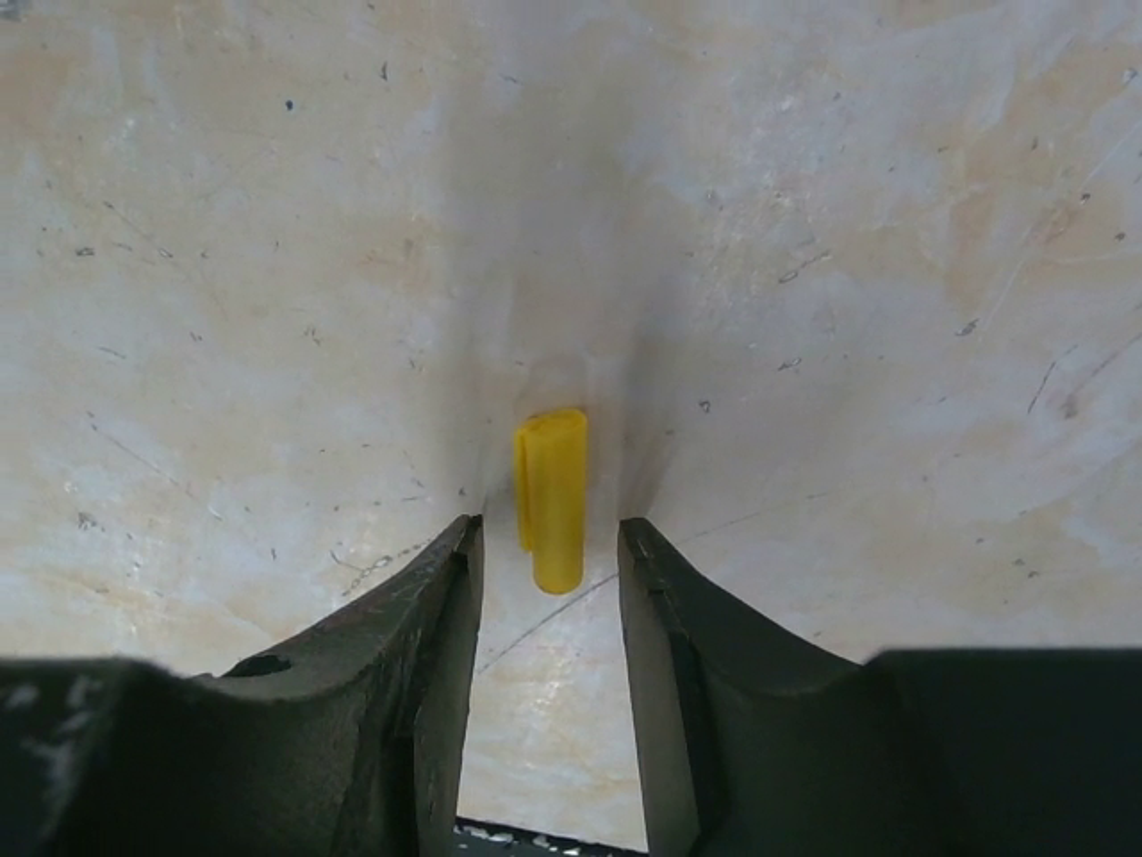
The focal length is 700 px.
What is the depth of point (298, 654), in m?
0.08
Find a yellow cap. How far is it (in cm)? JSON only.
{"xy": [554, 438], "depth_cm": 13.4}
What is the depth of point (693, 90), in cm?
11.0
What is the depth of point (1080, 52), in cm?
10.6
